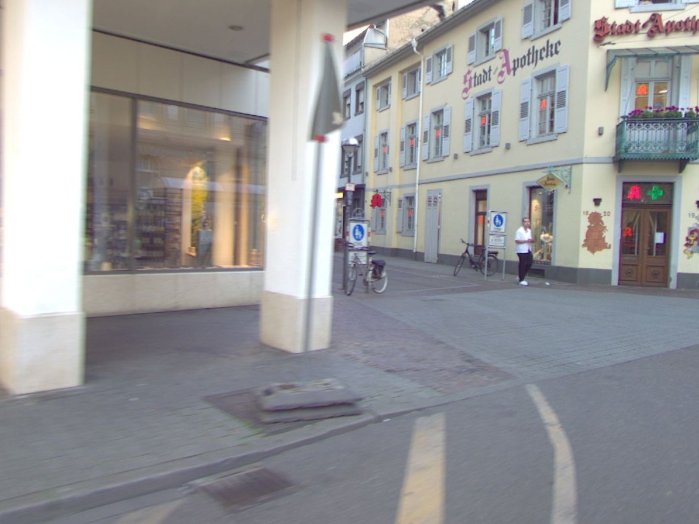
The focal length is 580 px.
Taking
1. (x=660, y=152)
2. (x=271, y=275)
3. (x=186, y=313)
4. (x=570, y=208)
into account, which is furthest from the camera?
(x=570, y=208)

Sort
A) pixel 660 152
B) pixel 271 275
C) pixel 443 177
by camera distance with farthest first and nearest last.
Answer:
pixel 443 177, pixel 660 152, pixel 271 275

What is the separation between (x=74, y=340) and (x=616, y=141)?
54.7 ft

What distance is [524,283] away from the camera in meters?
17.2

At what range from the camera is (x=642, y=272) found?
1819 centimetres

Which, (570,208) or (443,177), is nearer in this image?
(570,208)

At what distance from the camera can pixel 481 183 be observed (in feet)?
75.8

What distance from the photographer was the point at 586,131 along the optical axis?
18.1 metres

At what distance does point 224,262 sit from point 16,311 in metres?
6.82

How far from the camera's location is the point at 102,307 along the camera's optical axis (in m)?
8.57

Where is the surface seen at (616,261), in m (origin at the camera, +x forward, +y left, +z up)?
(18.15, -8.04, 0.02)

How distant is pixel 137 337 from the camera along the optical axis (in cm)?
715

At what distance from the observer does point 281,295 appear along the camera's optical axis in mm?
6928

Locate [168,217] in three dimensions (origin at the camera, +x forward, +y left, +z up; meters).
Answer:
(15.67, 5.01, 1.17)

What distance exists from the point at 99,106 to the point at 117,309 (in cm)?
316

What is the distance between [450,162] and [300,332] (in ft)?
64.5

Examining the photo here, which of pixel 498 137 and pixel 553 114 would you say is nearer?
pixel 553 114

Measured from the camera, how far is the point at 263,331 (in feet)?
24.0

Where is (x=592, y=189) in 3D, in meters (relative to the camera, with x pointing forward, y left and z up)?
(18.15, -7.34, 2.13)

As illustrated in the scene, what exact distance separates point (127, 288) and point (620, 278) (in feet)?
48.8

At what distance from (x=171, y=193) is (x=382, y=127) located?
19.1 meters

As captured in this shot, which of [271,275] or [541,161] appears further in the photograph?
[541,161]

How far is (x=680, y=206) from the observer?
17682mm
